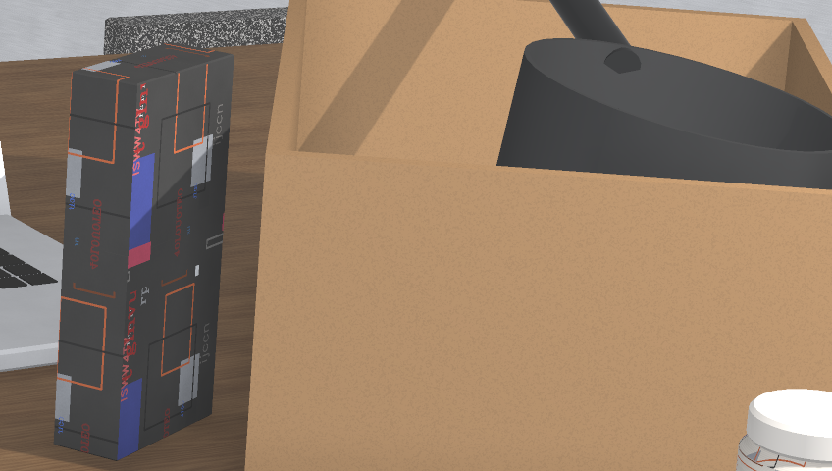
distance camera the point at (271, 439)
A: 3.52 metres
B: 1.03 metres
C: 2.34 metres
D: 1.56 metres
D

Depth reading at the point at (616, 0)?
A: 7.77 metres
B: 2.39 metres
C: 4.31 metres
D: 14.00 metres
C

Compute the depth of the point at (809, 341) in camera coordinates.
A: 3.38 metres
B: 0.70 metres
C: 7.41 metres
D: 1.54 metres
D

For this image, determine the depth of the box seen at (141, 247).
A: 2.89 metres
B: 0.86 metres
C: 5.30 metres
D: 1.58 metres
D

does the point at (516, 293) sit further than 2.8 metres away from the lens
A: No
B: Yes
A

